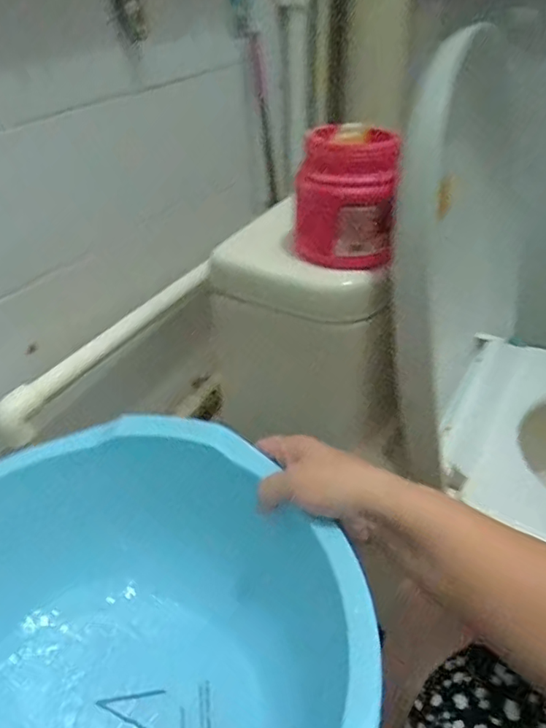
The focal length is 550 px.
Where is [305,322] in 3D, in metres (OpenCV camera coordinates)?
(0.032, -0.041, 0.541)

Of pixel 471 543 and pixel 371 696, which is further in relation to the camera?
pixel 471 543

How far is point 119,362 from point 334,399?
252mm

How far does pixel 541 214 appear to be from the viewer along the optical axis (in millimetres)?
735

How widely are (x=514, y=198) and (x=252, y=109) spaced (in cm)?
42.2

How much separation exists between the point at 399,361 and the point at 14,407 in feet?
1.288

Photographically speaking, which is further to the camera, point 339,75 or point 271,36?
point 339,75

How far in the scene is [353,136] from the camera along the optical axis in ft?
1.550

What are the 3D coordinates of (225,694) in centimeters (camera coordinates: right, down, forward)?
(-3.8, 26.6, 44.2)

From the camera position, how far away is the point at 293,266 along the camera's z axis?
1.742 feet

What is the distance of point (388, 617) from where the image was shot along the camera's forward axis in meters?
0.455

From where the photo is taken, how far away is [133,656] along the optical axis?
467 millimetres

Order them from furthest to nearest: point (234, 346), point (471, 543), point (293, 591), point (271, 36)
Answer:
point (271, 36) → point (234, 346) → point (293, 591) → point (471, 543)

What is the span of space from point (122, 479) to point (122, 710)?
0.180m

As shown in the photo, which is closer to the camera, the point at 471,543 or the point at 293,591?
the point at 471,543

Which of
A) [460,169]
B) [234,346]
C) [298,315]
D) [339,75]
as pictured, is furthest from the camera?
[339,75]

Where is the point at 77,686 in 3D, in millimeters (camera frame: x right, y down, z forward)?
(-159, 263, 448)

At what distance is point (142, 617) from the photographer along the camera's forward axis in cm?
48.7

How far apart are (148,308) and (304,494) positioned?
0.992 ft

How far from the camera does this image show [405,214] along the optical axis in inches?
39.02

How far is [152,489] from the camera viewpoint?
0.477m

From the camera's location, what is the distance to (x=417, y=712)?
0.420 meters

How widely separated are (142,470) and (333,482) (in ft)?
0.582
